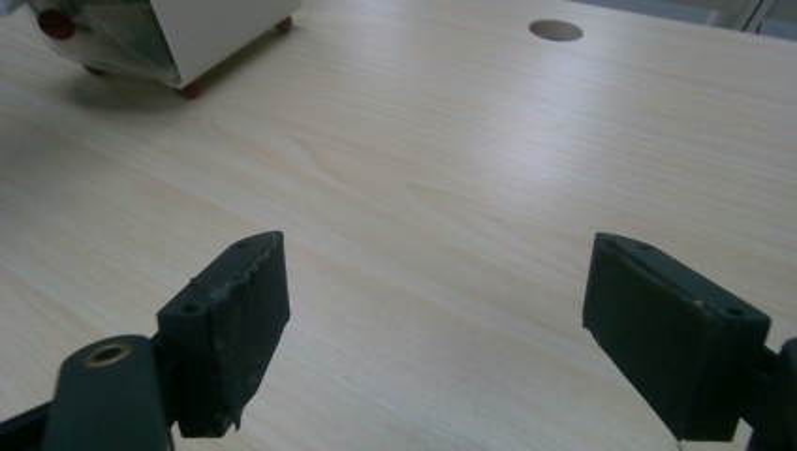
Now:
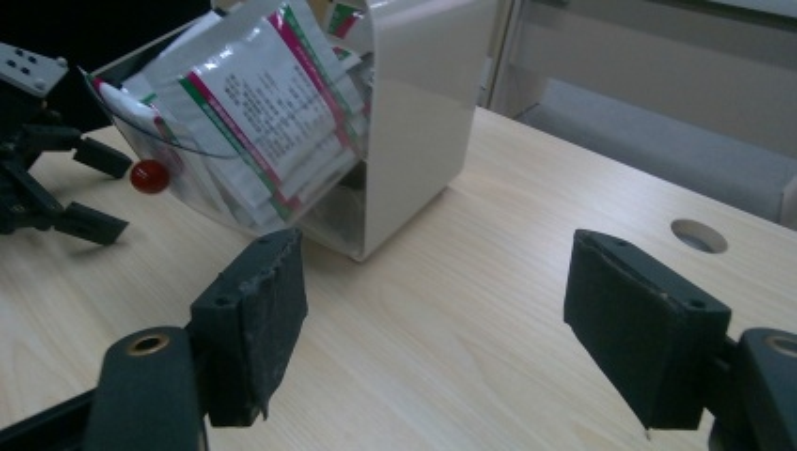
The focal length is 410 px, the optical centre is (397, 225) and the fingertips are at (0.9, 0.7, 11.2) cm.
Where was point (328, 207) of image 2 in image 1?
[129, 30]
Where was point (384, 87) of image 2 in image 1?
out of view
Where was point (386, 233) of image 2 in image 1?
[212, 62]
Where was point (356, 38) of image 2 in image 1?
out of view
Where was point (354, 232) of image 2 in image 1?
[158, 50]
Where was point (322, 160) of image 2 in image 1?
out of view
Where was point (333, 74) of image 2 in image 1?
out of view
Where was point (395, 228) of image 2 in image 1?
[224, 56]
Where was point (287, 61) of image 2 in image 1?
out of view
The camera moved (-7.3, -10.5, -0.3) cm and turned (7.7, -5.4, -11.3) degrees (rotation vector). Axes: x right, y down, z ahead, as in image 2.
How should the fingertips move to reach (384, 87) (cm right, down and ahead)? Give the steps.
In image 1: out of view, so can't triangulate
Depth by eye ≈ 22.1 cm
Right of the camera = (x - centre x) * depth / focal length = (384 - 397) * 22.1 / 410 = -0.7 cm
Down from the camera = (y - centre y) * depth / focal length = (87 - 225) * 22.1 / 410 = -7.4 cm
Offset = (right, down, depth) - fingertips = (-0.7, -7.4, 22.1) - (0.9, 0.7, 11.2) = (-1.6, -8.1, 10.9) cm
Between the fingers? no
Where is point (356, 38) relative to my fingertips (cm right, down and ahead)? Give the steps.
In image 1: out of view, so can't triangulate
Depth by eye ≈ 26.5 cm
Right of the camera = (x - centre x) * depth / focal length = (356 - 397) * 26.5 / 410 = -2.6 cm
Down from the camera = (y - centre y) * depth / focal length = (38 - 225) * 26.5 / 410 = -12.1 cm
Offset = (right, down, depth) - fingertips = (-2.6, -12.1, 26.5) - (0.9, 0.7, 11.2) = (-3.5, -12.8, 15.3) cm
Between the fingers? no
